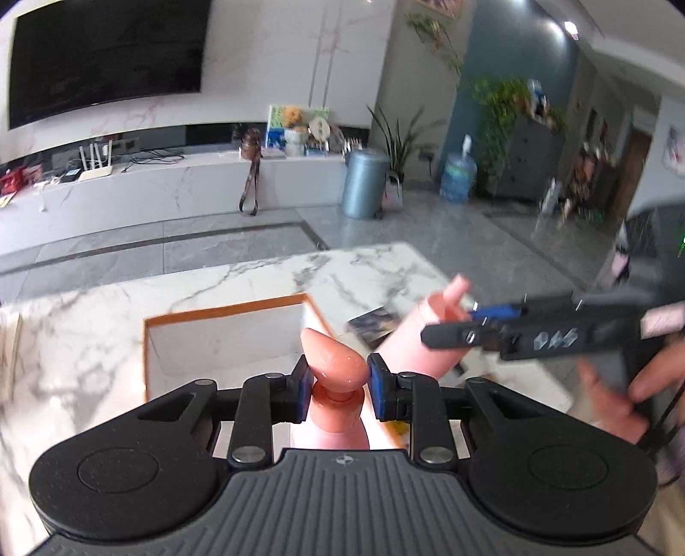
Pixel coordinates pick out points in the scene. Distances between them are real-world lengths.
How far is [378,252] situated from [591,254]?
8.980 ft

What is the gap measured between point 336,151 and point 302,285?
59.98 inches

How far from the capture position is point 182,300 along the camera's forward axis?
0.50 metres

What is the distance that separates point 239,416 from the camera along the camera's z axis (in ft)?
0.24

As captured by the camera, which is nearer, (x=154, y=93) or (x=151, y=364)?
(x=151, y=364)

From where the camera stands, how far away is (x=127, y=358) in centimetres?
38.0

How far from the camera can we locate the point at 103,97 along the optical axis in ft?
3.42

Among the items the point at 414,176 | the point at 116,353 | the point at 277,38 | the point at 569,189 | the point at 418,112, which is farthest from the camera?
the point at 569,189

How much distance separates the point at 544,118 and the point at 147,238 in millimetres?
3471

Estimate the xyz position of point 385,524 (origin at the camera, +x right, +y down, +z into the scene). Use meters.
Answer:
(0.007, 0.039, 0.041)

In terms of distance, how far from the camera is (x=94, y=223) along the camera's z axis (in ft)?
4.17

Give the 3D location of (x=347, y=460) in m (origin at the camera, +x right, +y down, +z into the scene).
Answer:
(0.001, 0.036, 0.058)

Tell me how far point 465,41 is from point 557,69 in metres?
1.50

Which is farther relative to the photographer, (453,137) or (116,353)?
(453,137)

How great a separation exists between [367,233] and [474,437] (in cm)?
167.0

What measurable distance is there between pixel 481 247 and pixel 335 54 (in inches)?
59.10

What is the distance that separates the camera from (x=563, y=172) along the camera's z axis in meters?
3.19

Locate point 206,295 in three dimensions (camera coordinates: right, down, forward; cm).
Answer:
(-24.1, 1.8, 52.7)

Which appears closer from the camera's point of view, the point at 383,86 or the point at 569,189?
the point at 383,86

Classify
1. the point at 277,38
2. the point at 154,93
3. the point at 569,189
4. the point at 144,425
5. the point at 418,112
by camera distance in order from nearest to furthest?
the point at 144,425
the point at 154,93
the point at 277,38
the point at 418,112
the point at 569,189

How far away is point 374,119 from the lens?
196.7 cm

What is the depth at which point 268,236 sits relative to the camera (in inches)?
59.62

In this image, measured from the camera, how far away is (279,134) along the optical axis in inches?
67.58
